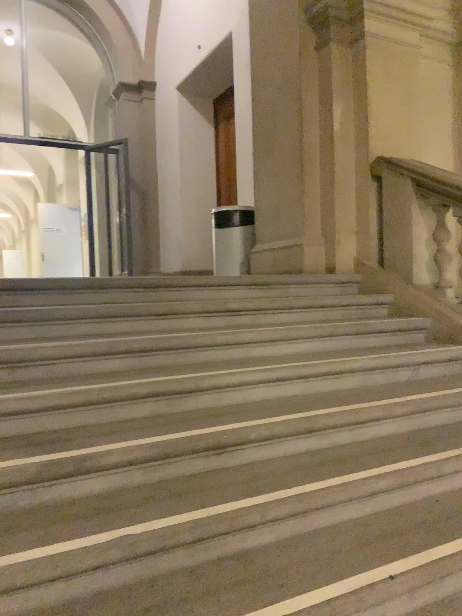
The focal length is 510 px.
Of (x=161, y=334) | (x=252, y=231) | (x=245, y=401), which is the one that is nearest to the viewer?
(x=245, y=401)

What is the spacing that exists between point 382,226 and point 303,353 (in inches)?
58.7

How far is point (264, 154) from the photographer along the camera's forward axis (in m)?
4.33

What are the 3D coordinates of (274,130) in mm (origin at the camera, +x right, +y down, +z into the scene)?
(368, -1422, 4254)

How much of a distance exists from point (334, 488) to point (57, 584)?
36.6 inches

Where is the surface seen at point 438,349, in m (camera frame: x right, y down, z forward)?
(1.25, 0.29, 3.09)

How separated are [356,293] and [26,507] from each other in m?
2.56

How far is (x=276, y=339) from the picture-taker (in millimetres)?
2848

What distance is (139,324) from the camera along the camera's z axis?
271cm

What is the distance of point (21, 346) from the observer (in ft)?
7.38

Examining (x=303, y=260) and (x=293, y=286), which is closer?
(x=293, y=286)

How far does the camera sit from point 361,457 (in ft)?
6.70

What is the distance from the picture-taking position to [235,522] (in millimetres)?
1619

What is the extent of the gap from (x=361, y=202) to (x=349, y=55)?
3.62 ft

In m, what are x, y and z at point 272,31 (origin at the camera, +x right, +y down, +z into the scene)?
(0.34, -2.21, 4.19)

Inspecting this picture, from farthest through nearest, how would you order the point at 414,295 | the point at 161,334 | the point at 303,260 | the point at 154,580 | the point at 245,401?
the point at 303,260
the point at 414,295
the point at 161,334
the point at 245,401
the point at 154,580

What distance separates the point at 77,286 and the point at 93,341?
2.14 ft

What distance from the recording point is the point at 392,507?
74.9 inches

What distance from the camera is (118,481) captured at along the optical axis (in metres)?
1.74

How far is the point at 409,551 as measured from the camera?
5.34 ft

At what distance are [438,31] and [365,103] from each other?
1.06 m

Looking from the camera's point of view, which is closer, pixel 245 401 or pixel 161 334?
pixel 245 401

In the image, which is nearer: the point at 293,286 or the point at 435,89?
the point at 293,286
